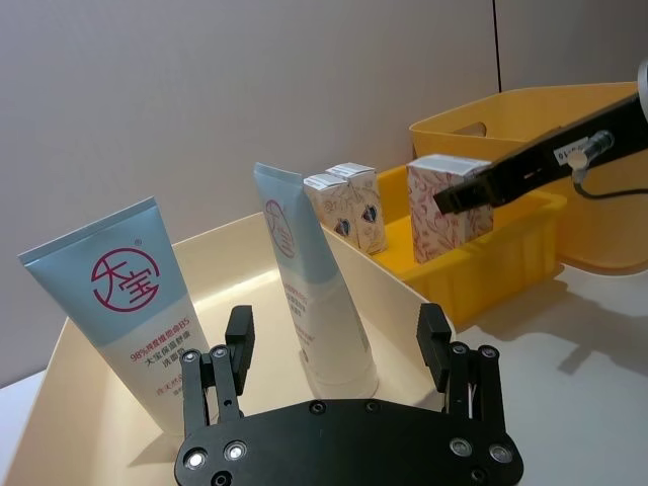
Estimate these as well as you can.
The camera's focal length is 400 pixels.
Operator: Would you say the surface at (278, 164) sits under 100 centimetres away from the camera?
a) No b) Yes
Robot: b
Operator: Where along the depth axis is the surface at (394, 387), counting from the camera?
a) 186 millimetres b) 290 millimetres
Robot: b
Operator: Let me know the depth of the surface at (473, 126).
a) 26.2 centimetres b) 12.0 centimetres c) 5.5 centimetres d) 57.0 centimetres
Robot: d
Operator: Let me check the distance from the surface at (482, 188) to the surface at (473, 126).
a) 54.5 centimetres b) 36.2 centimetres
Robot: b
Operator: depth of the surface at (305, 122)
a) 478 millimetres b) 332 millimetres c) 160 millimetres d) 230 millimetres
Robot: a
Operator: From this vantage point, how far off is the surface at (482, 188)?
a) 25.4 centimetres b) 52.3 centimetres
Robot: a
